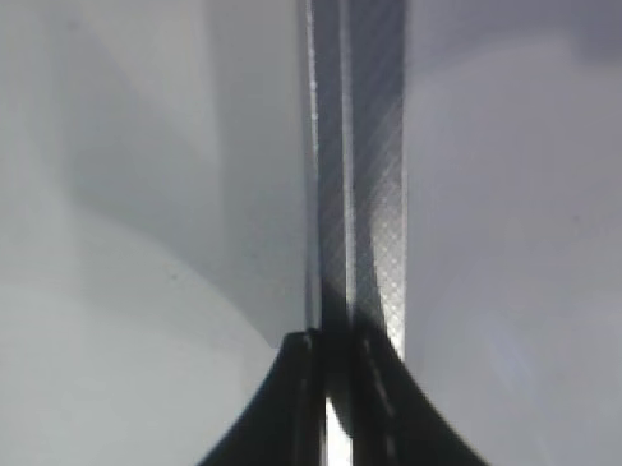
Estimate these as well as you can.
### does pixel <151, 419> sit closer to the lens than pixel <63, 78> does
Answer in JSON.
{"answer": false}

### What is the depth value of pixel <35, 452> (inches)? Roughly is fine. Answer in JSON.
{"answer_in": 6}

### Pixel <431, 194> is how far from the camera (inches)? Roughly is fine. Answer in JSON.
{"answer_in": 5}

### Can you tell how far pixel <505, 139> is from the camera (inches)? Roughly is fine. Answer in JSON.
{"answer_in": 5}

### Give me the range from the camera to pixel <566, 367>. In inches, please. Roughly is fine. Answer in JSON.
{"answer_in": 6}

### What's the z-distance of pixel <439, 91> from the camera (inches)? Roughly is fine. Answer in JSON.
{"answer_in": 5}

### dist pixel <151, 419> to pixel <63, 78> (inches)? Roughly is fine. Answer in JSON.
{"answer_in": 3}

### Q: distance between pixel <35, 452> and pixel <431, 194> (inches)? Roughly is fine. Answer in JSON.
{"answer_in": 4}

